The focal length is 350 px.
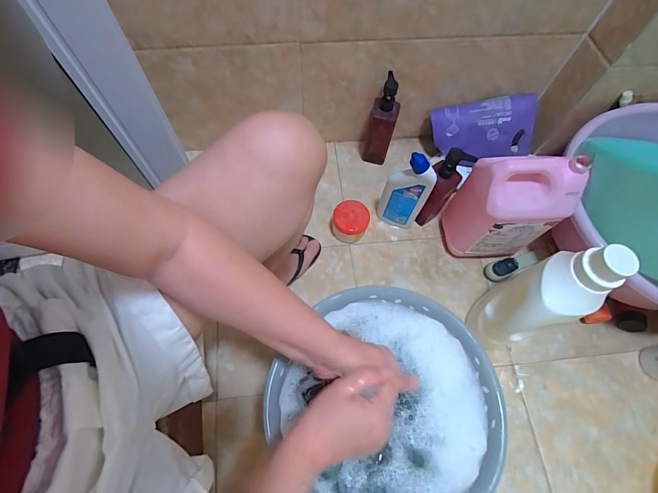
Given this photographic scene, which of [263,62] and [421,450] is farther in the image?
[263,62]

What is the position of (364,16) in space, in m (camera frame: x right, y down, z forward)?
(0.051, -0.333, 0.502)

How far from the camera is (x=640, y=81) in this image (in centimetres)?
57.9

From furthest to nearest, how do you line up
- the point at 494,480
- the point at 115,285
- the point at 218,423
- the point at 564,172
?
the point at 218,423 > the point at 564,172 > the point at 494,480 > the point at 115,285

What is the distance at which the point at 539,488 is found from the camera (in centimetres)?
57.0

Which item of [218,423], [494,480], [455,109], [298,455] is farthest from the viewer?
[455,109]

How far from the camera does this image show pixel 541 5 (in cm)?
52.8

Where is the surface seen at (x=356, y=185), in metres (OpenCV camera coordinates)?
(0.059, -0.131, 0.744)

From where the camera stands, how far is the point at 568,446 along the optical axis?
58.7 centimetres

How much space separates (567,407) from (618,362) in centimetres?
12.9

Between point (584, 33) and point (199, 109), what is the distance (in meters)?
0.66

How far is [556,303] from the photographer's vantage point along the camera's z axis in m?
0.47

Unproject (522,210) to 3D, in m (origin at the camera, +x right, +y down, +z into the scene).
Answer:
(0.305, -0.056, 0.545)

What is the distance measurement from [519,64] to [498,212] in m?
0.29

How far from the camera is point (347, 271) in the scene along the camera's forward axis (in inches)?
27.58

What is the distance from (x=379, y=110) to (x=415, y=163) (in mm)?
136

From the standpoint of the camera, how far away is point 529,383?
0.64 meters

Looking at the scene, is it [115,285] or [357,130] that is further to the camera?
[357,130]

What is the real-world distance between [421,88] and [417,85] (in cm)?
1.1

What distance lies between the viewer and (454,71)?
0.62 m

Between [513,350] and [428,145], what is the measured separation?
462mm

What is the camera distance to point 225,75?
0.56 meters
